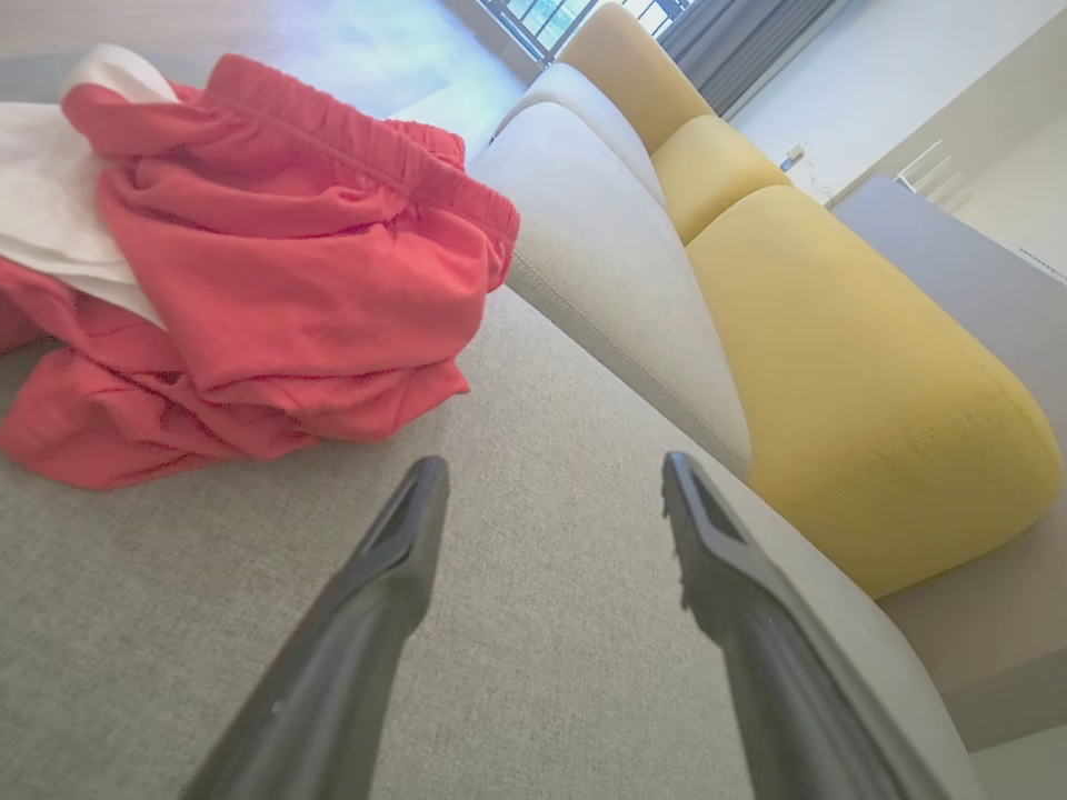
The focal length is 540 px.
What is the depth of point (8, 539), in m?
0.141
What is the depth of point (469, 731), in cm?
20.1
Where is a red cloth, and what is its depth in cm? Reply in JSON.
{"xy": [311, 235], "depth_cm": 16.5}
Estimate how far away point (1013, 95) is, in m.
1.580
